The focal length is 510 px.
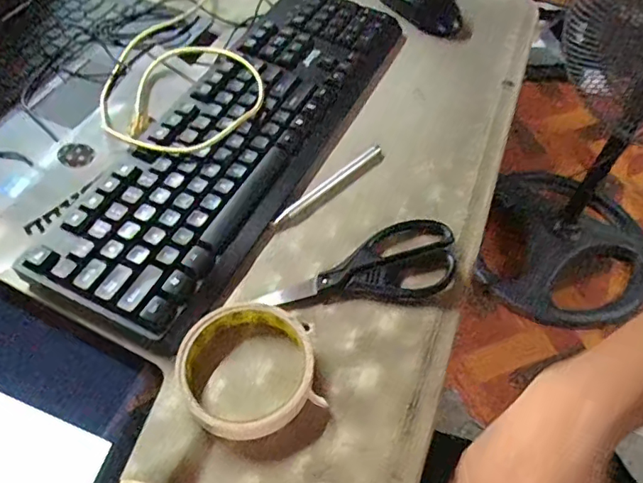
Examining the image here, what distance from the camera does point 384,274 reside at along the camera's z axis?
0.382 metres

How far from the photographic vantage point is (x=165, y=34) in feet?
1.796

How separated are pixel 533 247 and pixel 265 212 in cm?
118.2

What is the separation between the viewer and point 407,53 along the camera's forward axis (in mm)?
559

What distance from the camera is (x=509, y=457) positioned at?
0.302 metres

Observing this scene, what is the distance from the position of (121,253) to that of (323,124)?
0.689 feet

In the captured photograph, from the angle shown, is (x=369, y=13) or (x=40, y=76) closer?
(x=40, y=76)

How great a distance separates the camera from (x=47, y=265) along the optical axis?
1.188 ft

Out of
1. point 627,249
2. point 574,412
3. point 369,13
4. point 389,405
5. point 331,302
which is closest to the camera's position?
point 574,412

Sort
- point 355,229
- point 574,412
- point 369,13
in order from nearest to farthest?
point 574,412, point 355,229, point 369,13

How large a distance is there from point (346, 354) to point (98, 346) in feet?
0.522

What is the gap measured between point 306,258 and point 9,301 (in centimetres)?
20.5

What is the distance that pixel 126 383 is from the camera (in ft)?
0.932

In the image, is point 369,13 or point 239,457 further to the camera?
point 369,13

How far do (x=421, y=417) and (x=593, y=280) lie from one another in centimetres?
129.0

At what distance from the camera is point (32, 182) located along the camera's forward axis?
0.429 metres

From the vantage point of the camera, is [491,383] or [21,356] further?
[491,383]

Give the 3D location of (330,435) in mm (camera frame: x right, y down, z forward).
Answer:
(6, 120, 317)

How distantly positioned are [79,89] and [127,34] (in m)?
0.097

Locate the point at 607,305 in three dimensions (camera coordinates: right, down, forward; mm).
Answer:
(804, 178, 1430)

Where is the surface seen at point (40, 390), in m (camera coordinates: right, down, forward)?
(-0.140, 0.074, 0.255)

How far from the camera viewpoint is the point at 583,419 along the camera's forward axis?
285 millimetres

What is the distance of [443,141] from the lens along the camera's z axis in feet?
1.611
